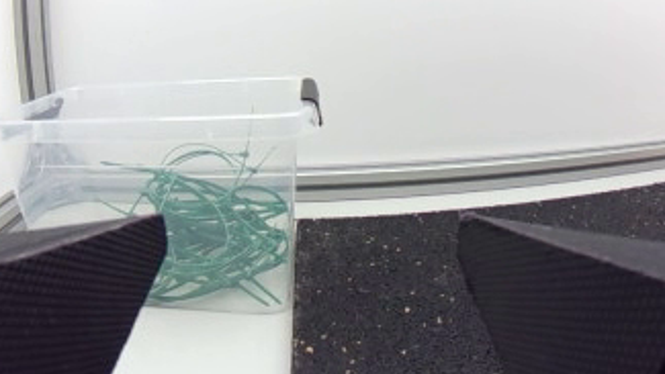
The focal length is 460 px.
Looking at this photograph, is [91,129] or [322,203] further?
[322,203]

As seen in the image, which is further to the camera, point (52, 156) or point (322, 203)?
point (322, 203)

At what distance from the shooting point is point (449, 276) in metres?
0.41

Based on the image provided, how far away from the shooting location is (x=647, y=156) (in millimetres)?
638

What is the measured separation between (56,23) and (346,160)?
0.47 metres

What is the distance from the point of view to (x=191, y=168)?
322mm

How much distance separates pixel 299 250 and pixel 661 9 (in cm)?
69.2

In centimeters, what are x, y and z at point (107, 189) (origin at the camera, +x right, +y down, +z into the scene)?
(-17.5, 0.7, 33.5)

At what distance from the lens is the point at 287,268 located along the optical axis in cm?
37.5

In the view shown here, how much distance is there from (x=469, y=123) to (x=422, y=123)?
71 mm

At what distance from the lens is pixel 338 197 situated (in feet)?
2.02

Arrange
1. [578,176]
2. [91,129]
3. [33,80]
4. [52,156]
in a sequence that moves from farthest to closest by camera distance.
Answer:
[578,176]
[33,80]
[52,156]
[91,129]

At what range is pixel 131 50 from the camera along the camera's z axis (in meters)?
0.57

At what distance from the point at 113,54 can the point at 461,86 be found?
48.8 centimetres

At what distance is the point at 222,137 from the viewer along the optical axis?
303 mm

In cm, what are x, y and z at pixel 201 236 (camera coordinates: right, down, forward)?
(-10.1, 4.1, 35.4)

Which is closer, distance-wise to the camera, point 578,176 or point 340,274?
point 340,274

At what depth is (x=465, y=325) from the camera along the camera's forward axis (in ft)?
1.12

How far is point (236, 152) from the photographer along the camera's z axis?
316mm

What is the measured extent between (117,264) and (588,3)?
718mm

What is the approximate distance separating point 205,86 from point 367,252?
23.7 centimetres

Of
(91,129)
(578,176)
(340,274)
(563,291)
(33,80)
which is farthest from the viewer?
(578,176)

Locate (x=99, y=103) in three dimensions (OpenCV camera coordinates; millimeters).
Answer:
(-261, -86, 467)
